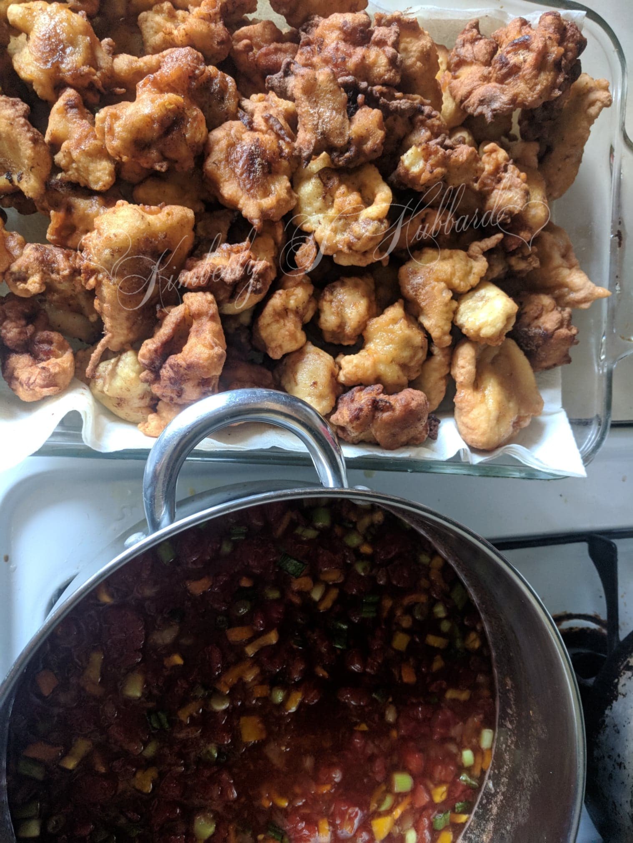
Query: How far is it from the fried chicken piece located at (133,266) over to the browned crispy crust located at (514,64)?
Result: Around 22.5 centimeters, point to point.
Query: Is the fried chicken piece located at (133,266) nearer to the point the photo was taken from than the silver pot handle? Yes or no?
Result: no
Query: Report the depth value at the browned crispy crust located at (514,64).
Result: It's about 37.7 centimeters away.
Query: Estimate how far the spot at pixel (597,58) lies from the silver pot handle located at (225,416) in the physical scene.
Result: It's about 32.5 centimeters.
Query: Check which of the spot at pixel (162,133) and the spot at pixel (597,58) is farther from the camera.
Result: The spot at pixel (597,58), by depth.
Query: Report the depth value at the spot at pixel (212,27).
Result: Depth: 36.6 centimeters.
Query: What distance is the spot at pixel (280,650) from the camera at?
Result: It's 40.5 centimeters away.
